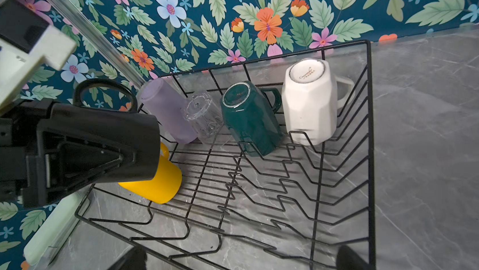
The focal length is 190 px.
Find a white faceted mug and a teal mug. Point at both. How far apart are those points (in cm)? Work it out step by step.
White faceted mug: pixel (307, 104), depth ≈ 25.8 cm
Teal mug: pixel (250, 118), depth ≈ 28.7 cm
Difference across the image ≈ 7.6 cm
Depth difference = 28.7 − 25.8 = 2.9 cm
Straight-line distance = √(difference across the image² + depth difference²) = √(7.6² + 2.9²) = 8.1 cm
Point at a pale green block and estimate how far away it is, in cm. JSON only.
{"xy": [52, 226], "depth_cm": 48.4}
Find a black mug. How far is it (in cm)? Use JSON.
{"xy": [106, 120], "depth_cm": 19.8}
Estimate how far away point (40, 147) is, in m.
0.151
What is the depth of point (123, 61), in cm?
75.0
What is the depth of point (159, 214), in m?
0.418
